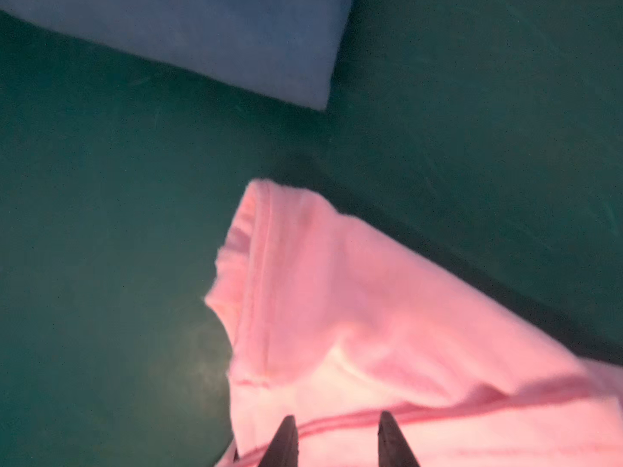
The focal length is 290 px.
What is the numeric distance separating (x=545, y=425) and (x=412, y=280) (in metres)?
0.081

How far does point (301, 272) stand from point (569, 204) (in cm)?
11.4

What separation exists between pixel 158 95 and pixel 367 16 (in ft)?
0.311

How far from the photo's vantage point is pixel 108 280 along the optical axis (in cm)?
15.2

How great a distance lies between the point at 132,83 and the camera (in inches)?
5.39

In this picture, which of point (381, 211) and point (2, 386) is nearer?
point (381, 211)

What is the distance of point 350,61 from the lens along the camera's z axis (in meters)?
0.119

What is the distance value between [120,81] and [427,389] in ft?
0.602

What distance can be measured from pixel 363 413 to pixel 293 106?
5.05 inches

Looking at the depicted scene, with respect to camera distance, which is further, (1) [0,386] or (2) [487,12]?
(1) [0,386]

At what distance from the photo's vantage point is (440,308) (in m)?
0.114

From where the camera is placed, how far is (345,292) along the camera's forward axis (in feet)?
0.395

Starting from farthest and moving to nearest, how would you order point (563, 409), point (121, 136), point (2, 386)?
point (2, 386), point (121, 136), point (563, 409)

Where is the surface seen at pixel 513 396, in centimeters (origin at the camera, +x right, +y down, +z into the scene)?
(8.6, 6.5, 11.4)

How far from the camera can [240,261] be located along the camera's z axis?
0.126m

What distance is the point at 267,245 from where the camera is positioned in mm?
120

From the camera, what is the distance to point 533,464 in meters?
0.114

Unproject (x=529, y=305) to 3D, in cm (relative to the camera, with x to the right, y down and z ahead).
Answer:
(9.6, 3.0, 11.7)

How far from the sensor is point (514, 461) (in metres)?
0.116

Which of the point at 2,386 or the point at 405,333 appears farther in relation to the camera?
the point at 2,386

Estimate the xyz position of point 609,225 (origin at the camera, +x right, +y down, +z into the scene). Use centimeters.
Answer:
(12.3, -0.3, 10.9)

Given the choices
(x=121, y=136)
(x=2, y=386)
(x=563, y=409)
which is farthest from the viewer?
(x=2, y=386)

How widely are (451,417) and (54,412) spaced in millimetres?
206
